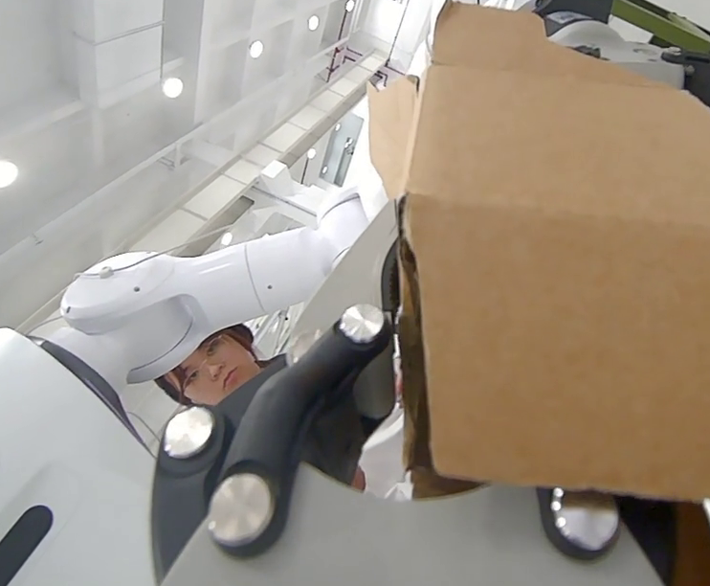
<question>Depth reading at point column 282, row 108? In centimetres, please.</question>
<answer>621.9 cm</answer>
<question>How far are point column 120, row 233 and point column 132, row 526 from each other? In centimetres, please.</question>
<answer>526.0 cm</answer>
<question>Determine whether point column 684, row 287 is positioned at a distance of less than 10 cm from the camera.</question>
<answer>Yes</answer>
